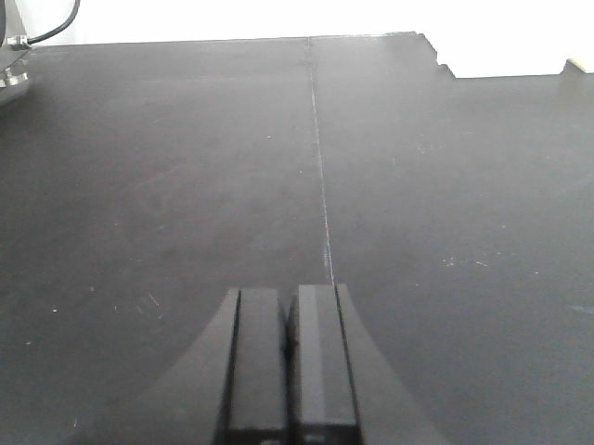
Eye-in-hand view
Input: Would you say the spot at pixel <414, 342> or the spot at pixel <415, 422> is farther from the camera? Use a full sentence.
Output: Ranking the spot at pixel <414, 342> and the spot at pixel <415, 422> by depth, the farther comes out as the spot at pixel <414, 342>.
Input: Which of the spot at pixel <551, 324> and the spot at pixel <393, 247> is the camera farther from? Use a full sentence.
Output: Of the spot at pixel <551, 324> and the spot at pixel <393, 247>, the one farther from the camera is the spot at pixel <393, 247>.
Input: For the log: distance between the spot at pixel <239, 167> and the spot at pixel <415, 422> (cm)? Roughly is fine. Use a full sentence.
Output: The Euclidean distance from the spot at pixel <239, 167> to the spot at pixel <415, 422> measures 38 centimetres.
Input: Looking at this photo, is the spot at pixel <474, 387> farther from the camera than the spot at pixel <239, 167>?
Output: No.
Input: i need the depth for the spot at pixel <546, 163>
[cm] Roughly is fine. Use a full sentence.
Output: Seen from the camera, the spot at pixel <546, 163> lies at a depth of 42 centimetres.
